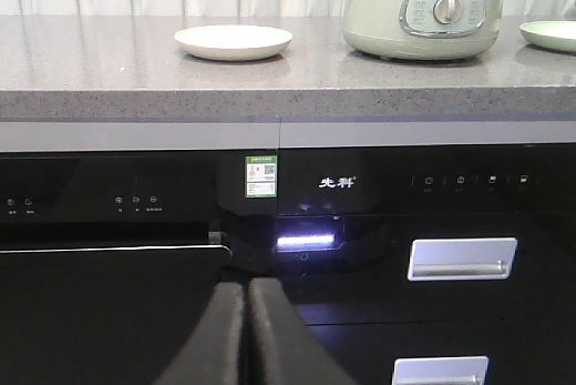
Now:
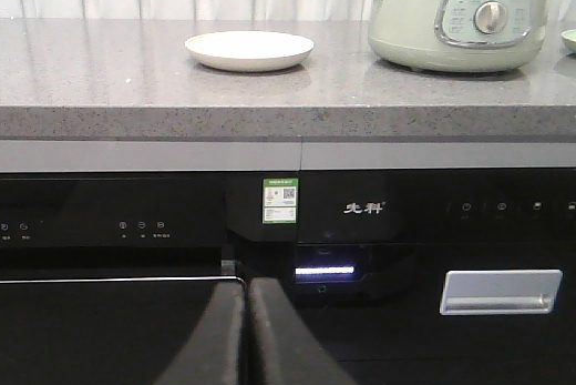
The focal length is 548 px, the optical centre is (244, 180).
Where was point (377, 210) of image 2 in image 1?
[348, 184]
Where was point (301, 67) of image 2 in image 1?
[281, 56]
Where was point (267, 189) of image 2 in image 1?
[249, 165]
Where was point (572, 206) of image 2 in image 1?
[523, 179]
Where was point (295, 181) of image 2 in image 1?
[274, 158]
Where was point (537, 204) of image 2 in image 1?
[492, 178]
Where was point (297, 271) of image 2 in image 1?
[279, 241]
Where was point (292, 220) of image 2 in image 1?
[273, 194]
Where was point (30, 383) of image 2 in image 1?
[34, 349]
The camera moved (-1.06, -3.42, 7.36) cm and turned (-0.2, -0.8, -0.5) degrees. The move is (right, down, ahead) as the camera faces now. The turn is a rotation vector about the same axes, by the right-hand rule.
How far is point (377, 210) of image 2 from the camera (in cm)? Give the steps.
Match in image 1: (348, 184)
Lens distortion: small
Without the rotation = (348, 184) rotated by (0.2, 0.8, 0.5) degrees = (356, 183)
Parallax in y = 183 - 210 = -27 px
Pixels from centre = 183 - 180 = 3 px
Depth = (focal length * move down - pixels from centre * move ahead) / parallax = (548 * (-3.42) - 3 * 7.36) / (-27) = (-1874.16 - 22.08) / (-27) = -1896.24 / (-27) = 70.2 cm
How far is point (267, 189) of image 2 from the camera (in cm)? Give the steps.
Match in image 1: (249, 165)
Lens distortion: small
Without the rotation = (249, 165) rotated by (0.2, 0.8, 0.5) degrees = (257, 163)
Parallax in y = 163 - 189 = -26 px
Pixels from centre = 163 - 180 = -17 px
Depth = (focal length * move down - pixels from centre * move ahead) / parallax = (548 * (-3.42) - (-17) * 7.36) / (-26) = (-1874.16 - (-125.12)) / (-26) = -1749.04 / (-26) = 67.3 cm
